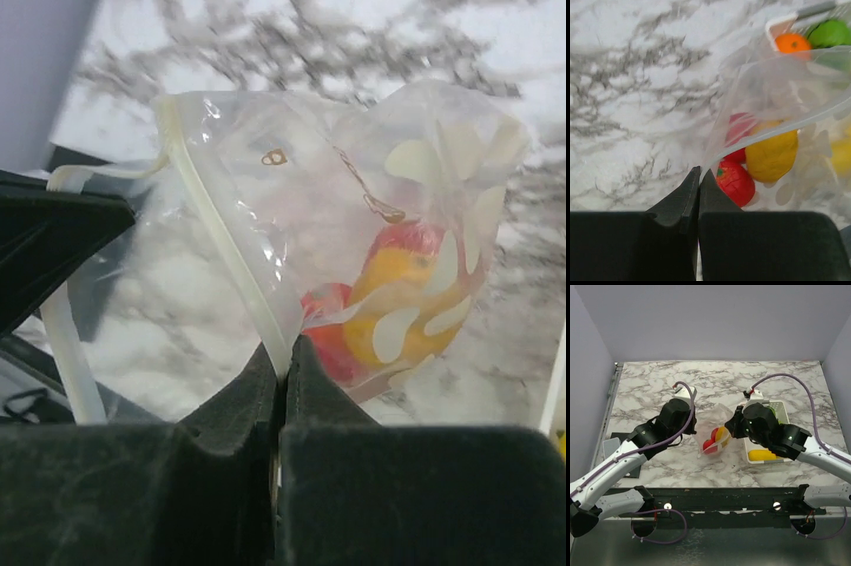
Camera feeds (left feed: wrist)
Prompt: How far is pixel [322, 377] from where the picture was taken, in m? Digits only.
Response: 0.103

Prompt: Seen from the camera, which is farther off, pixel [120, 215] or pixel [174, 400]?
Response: pixel [174, 400]

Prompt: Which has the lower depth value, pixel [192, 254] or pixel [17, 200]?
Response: pixel [17, 200]

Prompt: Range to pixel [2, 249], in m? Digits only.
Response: 0.179

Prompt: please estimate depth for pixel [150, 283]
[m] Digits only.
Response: 0.510

